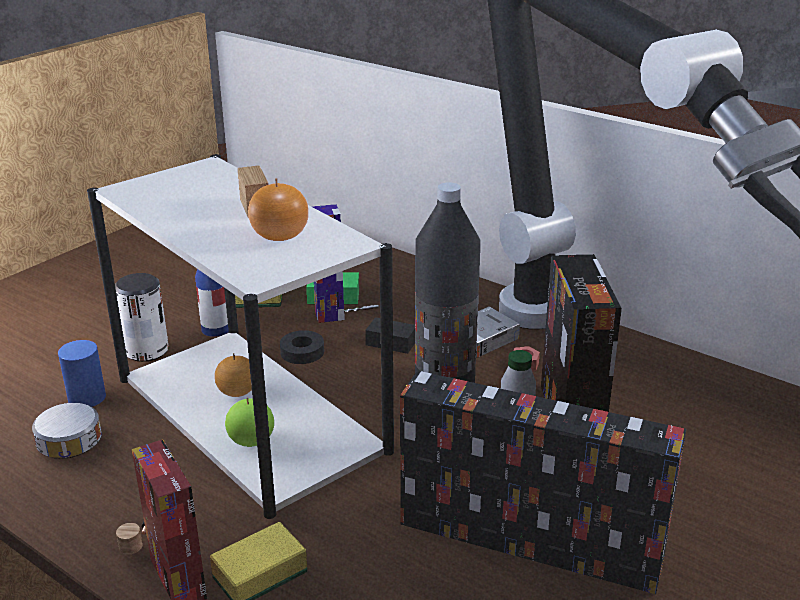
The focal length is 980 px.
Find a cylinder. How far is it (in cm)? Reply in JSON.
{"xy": [82, 372], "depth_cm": 135.3}
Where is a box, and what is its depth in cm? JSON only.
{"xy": [539, 478], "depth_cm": 105.9}
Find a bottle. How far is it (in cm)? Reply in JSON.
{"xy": [211, 305], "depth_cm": 152.0}
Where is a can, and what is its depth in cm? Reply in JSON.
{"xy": [66, 430], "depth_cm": 127.9}
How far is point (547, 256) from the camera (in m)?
1.524
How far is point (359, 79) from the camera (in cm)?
177.8
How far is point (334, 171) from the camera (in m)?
1.911
